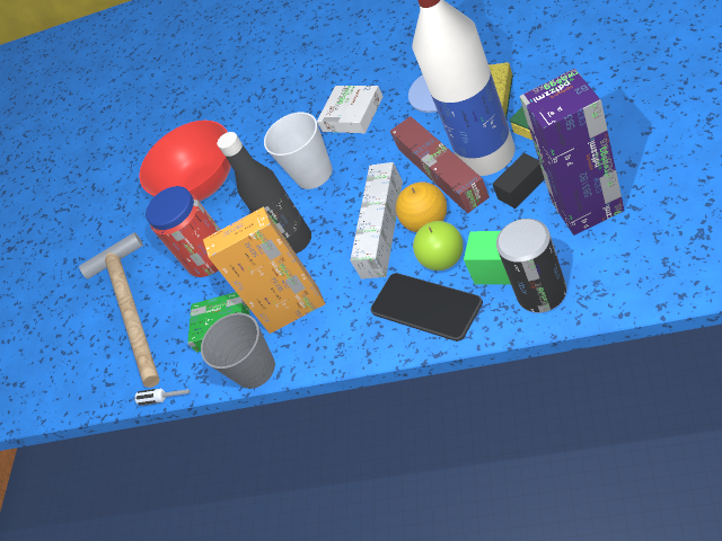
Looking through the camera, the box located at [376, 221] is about 1.3 m away.
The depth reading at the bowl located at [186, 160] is 1.6 m.
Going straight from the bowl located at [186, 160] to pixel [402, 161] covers 0.4 m.
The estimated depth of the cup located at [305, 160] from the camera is 1.4 m.
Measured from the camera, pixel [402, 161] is 1.4 m away.
